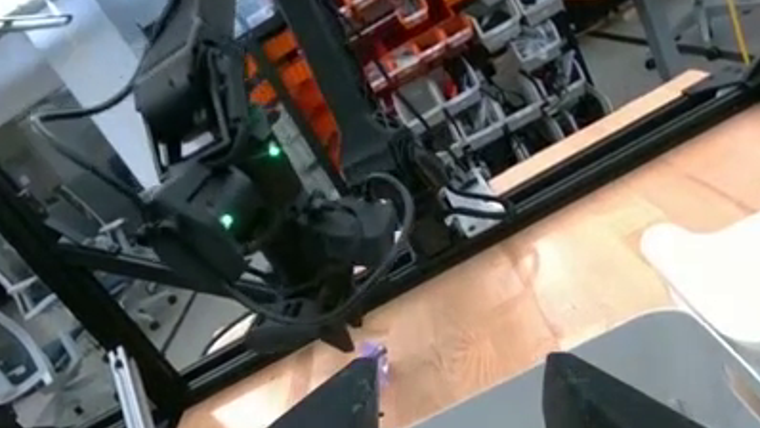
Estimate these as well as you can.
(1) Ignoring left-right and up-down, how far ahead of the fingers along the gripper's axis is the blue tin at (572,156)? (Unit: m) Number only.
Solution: Can't see any blue tin
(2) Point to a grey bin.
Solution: (688,371)
